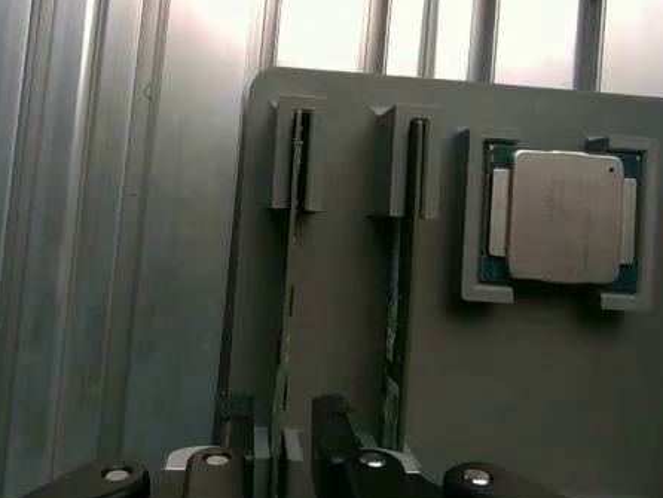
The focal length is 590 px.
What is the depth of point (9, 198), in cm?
20.5
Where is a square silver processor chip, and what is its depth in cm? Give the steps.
Position in the image: (564, 234)
Edges: (562, 283), (568, 152)
Size in pixels = √((568 − 562)² + (283 − 152)²) = 131 px
True size ≈ 4.3 cm
Distance from the camera = focal length × true size ÷ size in pixels = 590 × 4.3 ÷ 131 = 19.4 cm
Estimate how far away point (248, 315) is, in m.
0.202
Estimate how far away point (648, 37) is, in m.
0.215
